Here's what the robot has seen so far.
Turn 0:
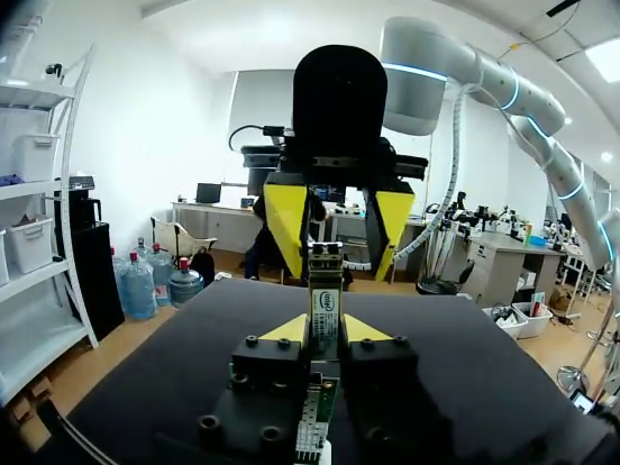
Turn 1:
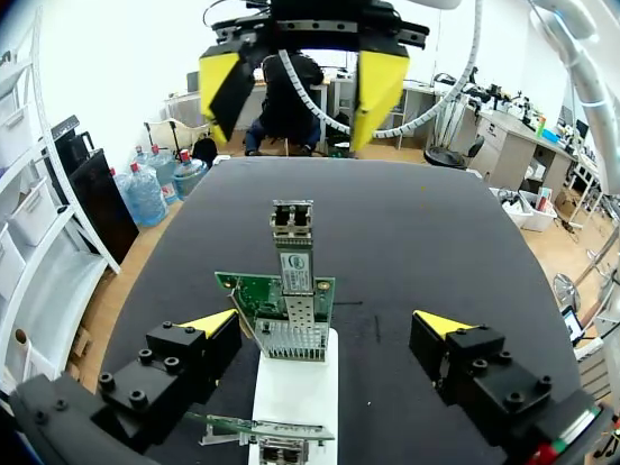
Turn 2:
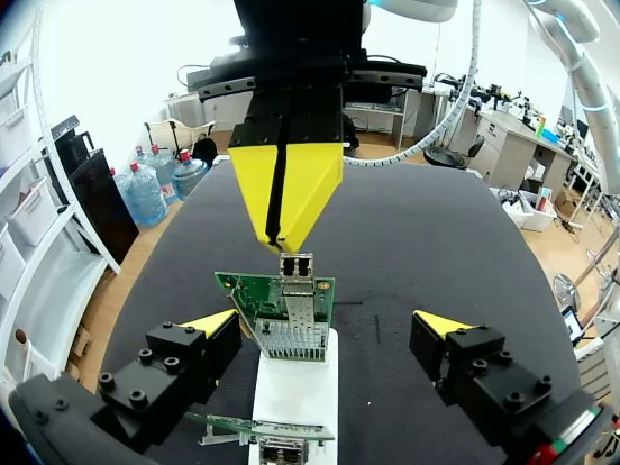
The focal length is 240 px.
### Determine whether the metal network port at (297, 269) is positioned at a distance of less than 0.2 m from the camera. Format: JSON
{"answer": true}

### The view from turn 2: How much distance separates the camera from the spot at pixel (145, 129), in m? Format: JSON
{"answer_m": 1.78}

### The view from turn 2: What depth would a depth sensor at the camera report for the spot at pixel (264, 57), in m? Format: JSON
{"answer_m": 0.10}

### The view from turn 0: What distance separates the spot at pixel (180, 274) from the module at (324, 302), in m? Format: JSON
{"answer_m": 1.59}

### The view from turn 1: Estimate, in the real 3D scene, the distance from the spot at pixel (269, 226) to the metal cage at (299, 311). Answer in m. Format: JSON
{"answer_m": 0.24}

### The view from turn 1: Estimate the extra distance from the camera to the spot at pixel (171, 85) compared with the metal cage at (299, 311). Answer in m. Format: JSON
{"answer_m": 1.85}

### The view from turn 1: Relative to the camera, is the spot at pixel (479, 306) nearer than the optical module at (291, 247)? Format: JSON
{"answer": false}

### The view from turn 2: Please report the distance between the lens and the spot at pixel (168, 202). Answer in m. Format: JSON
{"answer_m": 1.66}

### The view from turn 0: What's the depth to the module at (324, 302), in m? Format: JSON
{"answer_m": 0.10}

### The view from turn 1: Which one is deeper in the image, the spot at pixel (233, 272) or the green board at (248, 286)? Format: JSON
{"answer": "spot at pixel (233, 272)"}

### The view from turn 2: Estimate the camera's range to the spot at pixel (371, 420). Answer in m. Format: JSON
{"answer_m": 0.17}

